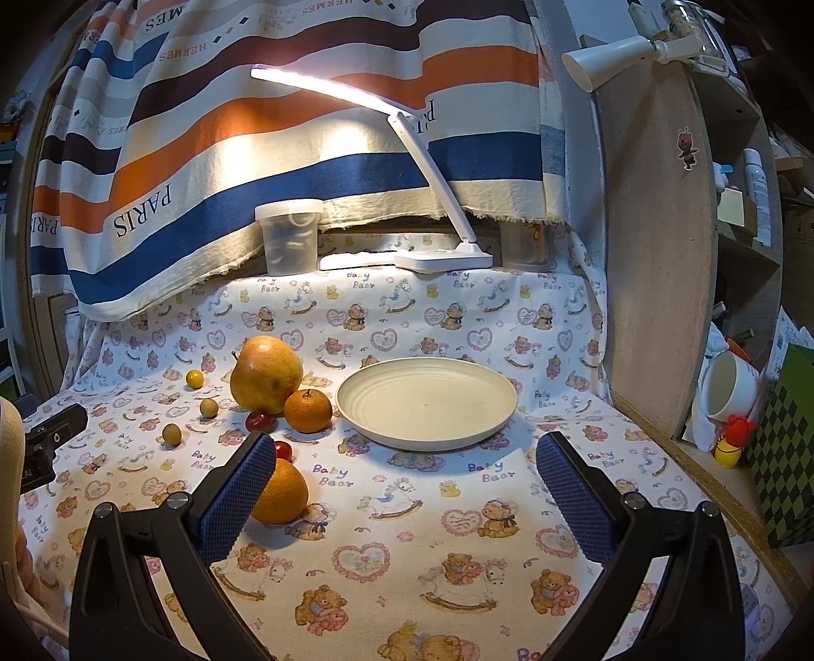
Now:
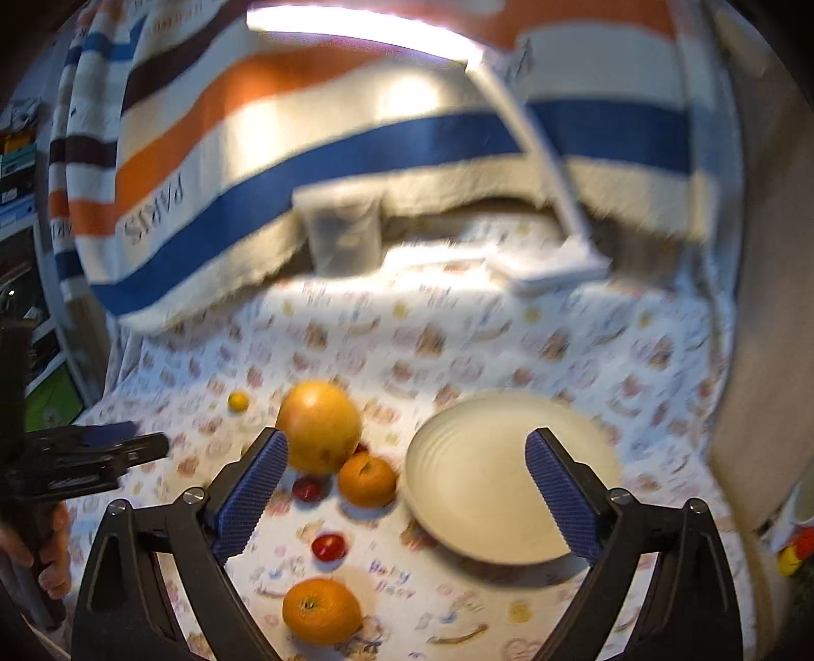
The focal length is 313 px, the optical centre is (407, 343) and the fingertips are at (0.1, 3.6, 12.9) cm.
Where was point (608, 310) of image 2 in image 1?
[493, 286]
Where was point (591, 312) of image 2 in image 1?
[479, 288]
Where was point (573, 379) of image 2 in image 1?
[472, 343]
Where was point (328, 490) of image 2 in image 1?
[276, 426]
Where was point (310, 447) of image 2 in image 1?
[263, 376]
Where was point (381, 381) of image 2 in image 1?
[316, 355]
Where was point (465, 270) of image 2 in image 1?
[381, 266]
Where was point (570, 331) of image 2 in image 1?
[463, 304]
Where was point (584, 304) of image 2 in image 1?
[472, 281]
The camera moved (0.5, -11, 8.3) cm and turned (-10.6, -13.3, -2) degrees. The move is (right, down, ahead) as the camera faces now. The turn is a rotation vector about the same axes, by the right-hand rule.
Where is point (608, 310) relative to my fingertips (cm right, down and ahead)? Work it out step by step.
In image 1: (493, 286)
Lens distortion: noticeable, but triangulation still works here
Corrected for the turn = (493, 286) rotated by (10.6, 13.3, 2) degrees = (589, 219)
Shift in y = 219 - 310 = -91 px
Pixels from centre = 219 - 343 = -124 px
Depth = (focal length * move down - pixels from centre * move ahead) / shift = (313 * (-11) - (-124) * 8.3) / (-91) = (-3443 - (-1029.2)) / (-91) = -2413.8 / (-91) = 26.5 cm
Right of the camera: about 20.2 cm
Down from the camera: about -3.2 cm
From the fingertips = (right, down, depth) - fingertips = (20.2, -3.2, 26.5) - (0.1, 3.6, 12.9) = (20.1, -6.8, 13.6) cm
Between the fingers? no
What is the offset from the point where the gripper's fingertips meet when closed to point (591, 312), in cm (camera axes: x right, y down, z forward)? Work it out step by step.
In image 1: (479, 288)
Lens distortion: noticeable, but triangulation still works here
Corrected for the turn = (479, 288) rotated by (10.6, 13.3, 2) degrees = (571, 222)
Shift in y = 222 - 312 = -90 px
Pixels from centre = 222 - 343 = -121 px
Depth = (focal length * move down - pixels from centre * move ahead) / shift = (313 * (-11) - (-121) * 8.3) / (-90) = (-3443 - (-1004.3)) / (-90) = -2438.7 / (-90) = 27.1 cm
Right of the camera: about 18.3 cm
Down from the camera: about -3.0 cm
From the fingertips = (right, down, depth) - fingertips = (18.3, -3.0, 27.1) - (0.1, 3.6, 12.9) = (18.2, -6.6, 14.2) cm
Between the fingers? no
